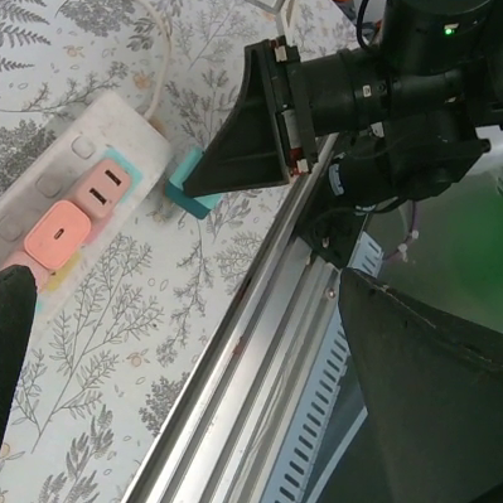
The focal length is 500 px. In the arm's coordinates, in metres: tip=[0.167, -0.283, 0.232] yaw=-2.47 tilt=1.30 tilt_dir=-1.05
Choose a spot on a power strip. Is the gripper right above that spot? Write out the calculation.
Power strip: at (111, 130)
Where the gripper would land: (22, 352)
Gap right in the picture ≈ 0.039 m
Gap up in the picture ≈ 0.167 m
Picture right, in the arm's axes = (cos(yaw), sin(yaw)) = (cos(-2.47), sin(-2.47)) = (-0.783, -0.622)
Picture up, in the arm's axes = (-sin(yaw), cos(yaw)) = (0.622, -0.783)
Move = gap right × picture right + gap up × picture up = 0.039 × (-0.783, -0.622) + 0.167 × (0.622, -0.783) = (0.073, -0.155) m
New position = tip + move = (0.167, -0.283) + (0.073, -0.155) = (0.240, -0.438) m
Distance to move = √(0.073² + (-0.155)²) = 0.171 m
Lined up (within 0.02 m)? 0.171 ≥ 0.02, so no
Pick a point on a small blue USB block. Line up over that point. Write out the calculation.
Small blue USB block: at (201, 206)
Where the gripper would land: (22, 352)
Gap right in the picture ≈ 0.118 m
Gap up in the picture ≈ 0.120 m
Picture right, in the arm's axes = (cos(yaw), sin(yaw)) = (cos(-2.47), sin(-2.47)) = (-0.783, -0.622)
Picture up, in the arm's axes = (-sin(yaw), cos(yaw)) = (0.622, -0.783)
Move = gap right × picture right + gap up × picture up = 0.118 × (-0.783, -0.622) + 0.120 × (0.622, -0.783) = (-0.018, -0.167) m
New position = tip + move = (0.167, -0.283) + (-0.018, -0.167) = (0.149, -0.450) m
Distance to move = √((-0.018)² + (-0.167)²) = 0.168 m
Lined up before moving (within 0.02 m)? 0.168 ≥ 0.02, so no
